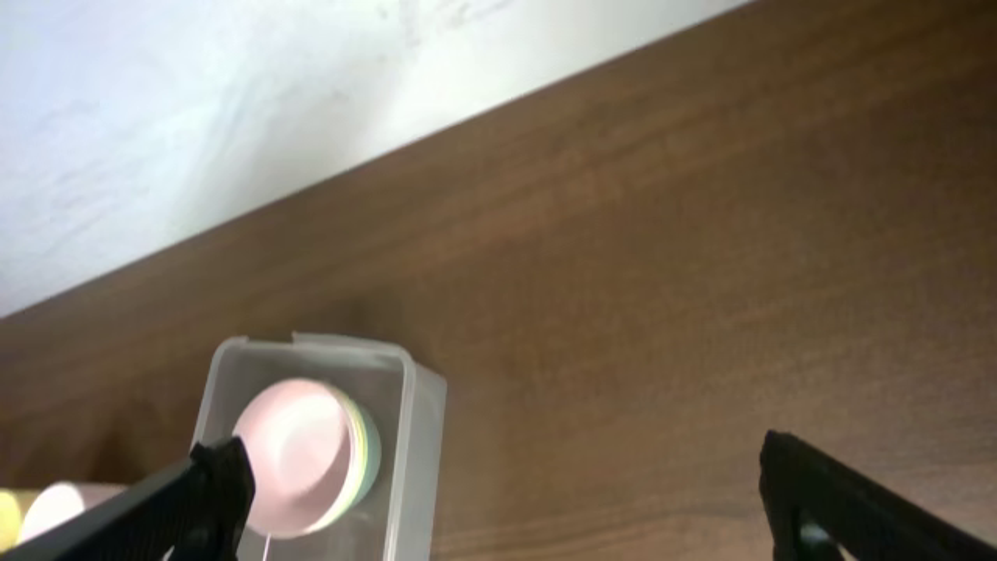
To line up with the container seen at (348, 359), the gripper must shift left.
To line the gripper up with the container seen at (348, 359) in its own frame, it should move 0.131 m left and 0.180 m down.
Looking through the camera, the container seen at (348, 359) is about 0.448 m away.
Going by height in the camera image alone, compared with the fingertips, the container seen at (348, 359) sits higher.
